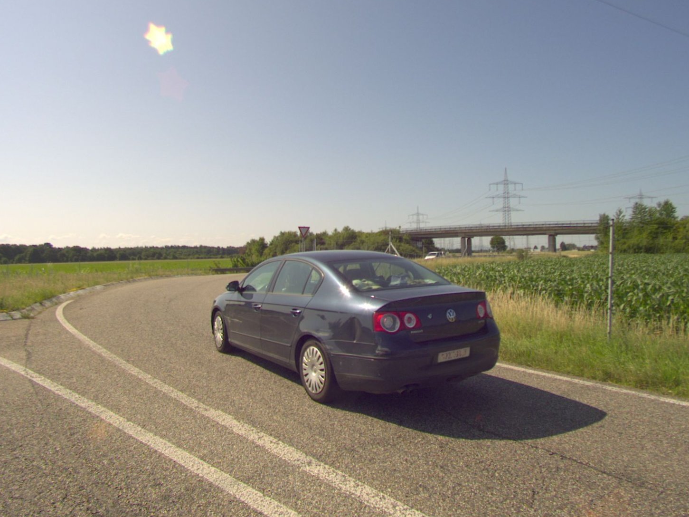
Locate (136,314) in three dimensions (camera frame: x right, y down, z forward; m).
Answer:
(-5.07, 1.32, 11.30)

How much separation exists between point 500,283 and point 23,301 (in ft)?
39.3

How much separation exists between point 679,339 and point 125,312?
36.0 feet

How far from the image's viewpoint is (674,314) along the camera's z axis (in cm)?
1061

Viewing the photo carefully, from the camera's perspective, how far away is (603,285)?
13.3 meters

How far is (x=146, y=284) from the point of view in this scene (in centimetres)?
2283

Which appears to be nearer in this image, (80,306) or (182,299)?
(80,306)

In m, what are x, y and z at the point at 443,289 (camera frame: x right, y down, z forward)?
(0.82, 0.25, 4.00)

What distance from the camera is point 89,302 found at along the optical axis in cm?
1415

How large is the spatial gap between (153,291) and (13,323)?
8939 millimetres

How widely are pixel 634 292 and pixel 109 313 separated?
41.7ft

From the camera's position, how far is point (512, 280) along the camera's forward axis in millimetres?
4463

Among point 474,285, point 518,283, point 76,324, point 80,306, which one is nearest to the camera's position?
point 474,285

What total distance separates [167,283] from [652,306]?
19845mm

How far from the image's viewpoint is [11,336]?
8.15 meters

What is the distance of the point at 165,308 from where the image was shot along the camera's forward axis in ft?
41.1

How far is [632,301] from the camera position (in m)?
11.5

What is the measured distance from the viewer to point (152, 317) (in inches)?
411

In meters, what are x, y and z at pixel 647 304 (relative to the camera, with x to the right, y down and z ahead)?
(6.85, 1.00, 11.08)

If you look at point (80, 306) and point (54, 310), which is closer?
point (54, 310)

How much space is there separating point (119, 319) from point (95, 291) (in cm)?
881

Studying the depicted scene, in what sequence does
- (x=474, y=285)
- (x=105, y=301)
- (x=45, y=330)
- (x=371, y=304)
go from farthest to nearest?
1. (x=105, y=301)
2. (x=45, y=330)
3. (x=371, y=304)
4. (x=474, y=285)

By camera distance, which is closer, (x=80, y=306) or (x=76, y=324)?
(x=76, y=324)
